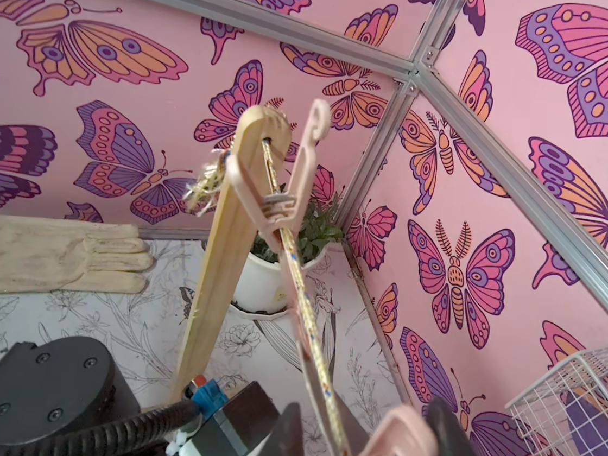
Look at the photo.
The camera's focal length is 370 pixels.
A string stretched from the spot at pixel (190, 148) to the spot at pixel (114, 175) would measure 130 millimetres.
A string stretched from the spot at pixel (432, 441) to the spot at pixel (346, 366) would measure 598 millimetres.
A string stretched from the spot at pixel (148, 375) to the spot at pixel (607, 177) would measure 629 millimetres.
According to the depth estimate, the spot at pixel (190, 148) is 676 millimetres from the camera.
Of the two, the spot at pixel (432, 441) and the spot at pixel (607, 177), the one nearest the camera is the spot at pixel (432, 441).
